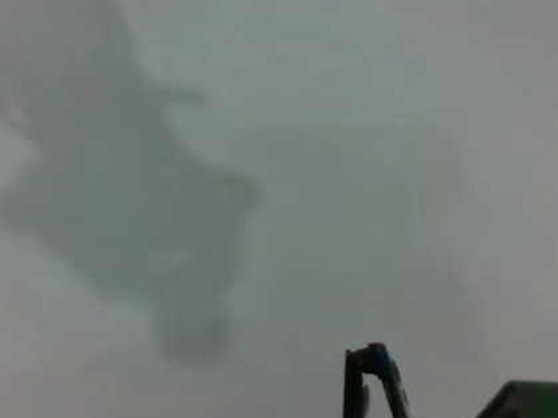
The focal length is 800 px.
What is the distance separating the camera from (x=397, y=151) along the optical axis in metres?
0.302

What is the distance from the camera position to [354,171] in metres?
0.287

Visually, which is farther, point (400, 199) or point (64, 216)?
point (400, 199)

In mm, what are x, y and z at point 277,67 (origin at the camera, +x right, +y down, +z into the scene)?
(-1, -52, 298)

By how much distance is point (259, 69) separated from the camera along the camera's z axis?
0.293 m

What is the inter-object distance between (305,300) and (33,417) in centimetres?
8.9

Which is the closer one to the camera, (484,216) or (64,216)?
(64,216)

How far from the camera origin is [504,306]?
284 millimetres

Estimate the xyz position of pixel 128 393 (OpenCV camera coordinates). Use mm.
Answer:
(-39, 48, 208)

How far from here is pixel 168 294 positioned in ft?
0.748

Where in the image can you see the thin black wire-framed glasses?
[352,417]

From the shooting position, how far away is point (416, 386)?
249 millimetres

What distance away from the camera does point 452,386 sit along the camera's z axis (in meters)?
0.256

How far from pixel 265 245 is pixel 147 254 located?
0.040 meters

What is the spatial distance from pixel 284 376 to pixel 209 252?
1.68 inches

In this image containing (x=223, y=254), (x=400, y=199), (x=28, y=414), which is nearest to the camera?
(x=28, y=414)

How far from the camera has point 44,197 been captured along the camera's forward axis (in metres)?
0.227

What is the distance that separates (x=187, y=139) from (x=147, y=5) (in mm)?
57
